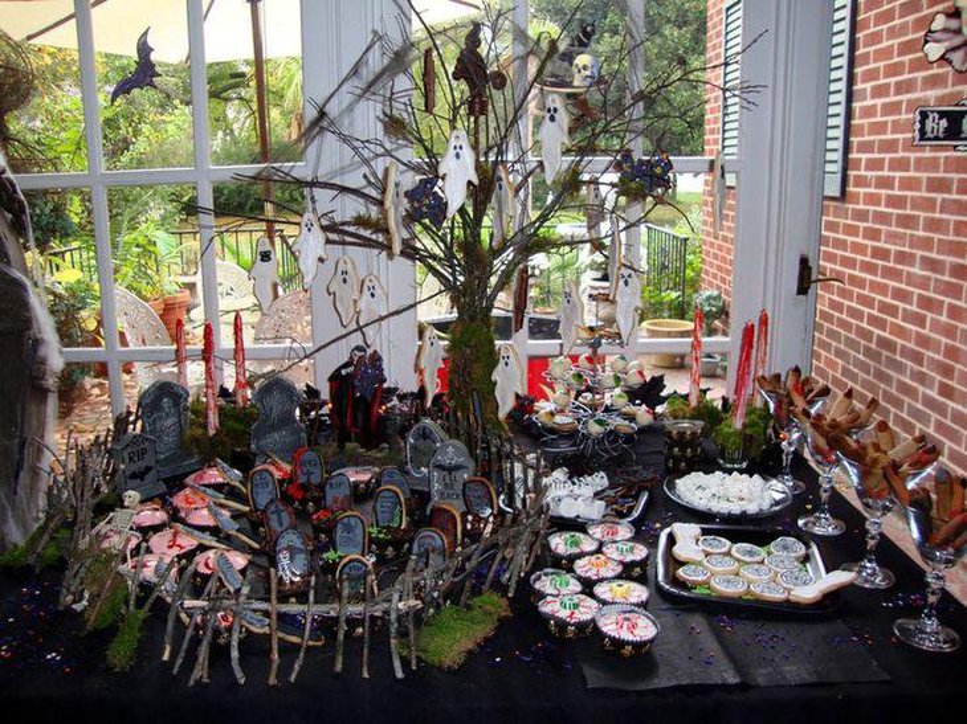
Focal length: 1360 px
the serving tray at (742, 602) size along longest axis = 0.29 m.
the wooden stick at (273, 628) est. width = 0.01 m.
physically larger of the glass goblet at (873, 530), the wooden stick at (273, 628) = The glass goblet.
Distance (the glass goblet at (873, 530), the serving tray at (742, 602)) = 0.27 m.
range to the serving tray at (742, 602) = 2.00 m.
